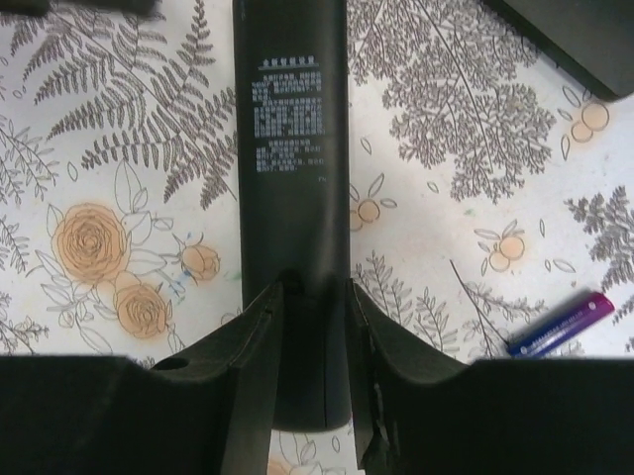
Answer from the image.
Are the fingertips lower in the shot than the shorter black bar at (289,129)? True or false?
True.

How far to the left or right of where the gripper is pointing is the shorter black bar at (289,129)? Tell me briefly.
About 0.4in left, I think.

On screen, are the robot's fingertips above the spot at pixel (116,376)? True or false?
True.

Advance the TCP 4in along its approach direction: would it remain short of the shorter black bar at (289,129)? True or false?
false

